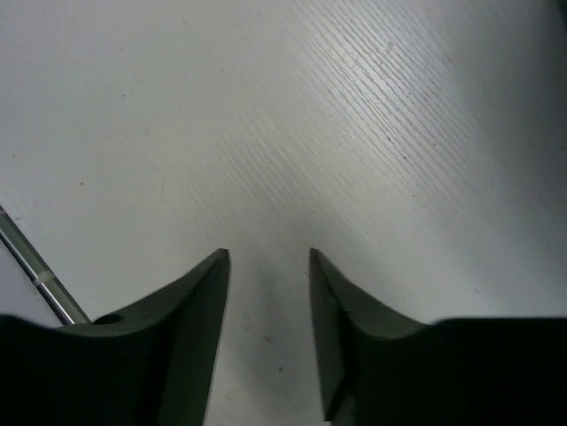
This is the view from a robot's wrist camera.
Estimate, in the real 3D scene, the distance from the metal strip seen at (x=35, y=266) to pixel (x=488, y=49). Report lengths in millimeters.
334 mm.
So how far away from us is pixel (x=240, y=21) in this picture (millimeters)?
207 mm.
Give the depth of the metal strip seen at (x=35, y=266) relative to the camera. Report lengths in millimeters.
262 mm.
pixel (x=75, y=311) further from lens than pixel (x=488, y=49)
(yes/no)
Yes.
